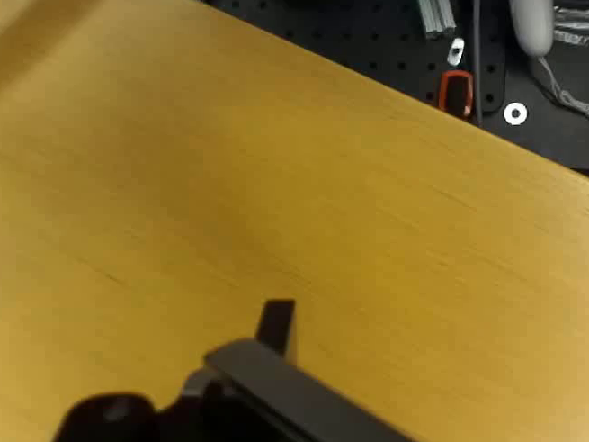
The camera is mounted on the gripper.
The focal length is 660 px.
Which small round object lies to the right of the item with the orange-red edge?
A white ring

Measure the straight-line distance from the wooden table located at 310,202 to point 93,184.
15.6 cm.

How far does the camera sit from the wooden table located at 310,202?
44.8 cm.

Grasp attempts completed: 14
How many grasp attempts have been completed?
A total of 14 grasp attempts have been completed.

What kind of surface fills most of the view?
A yellowish-brown wooden surface

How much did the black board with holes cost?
The photo cannot show that.

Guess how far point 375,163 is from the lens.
43.8 cm.

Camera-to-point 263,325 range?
14.1 cm.

